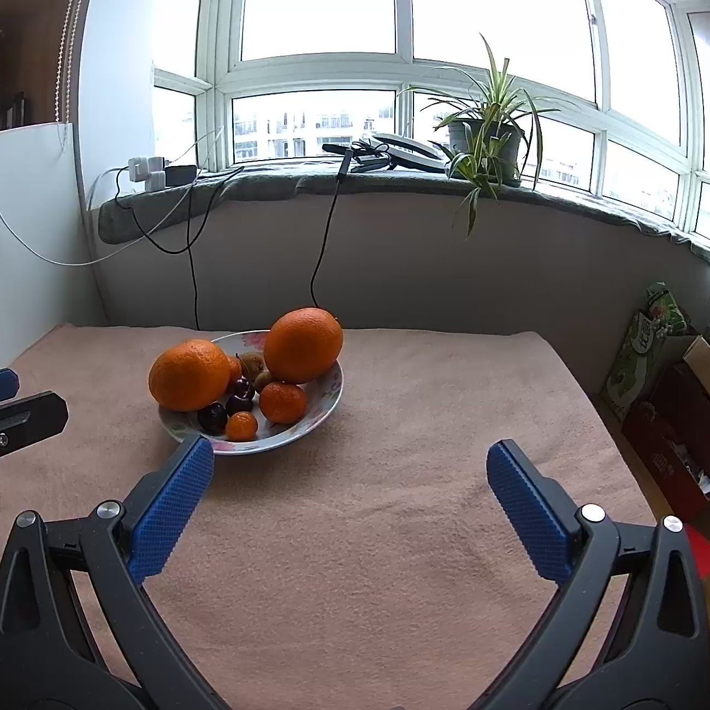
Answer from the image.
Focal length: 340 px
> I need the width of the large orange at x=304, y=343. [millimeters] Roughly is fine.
74 mm
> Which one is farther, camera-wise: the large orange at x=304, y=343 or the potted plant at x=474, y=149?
the potted plant
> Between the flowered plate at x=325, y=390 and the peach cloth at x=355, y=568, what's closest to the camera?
the peach cloth
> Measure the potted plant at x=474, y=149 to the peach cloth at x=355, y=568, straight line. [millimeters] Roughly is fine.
493 mm
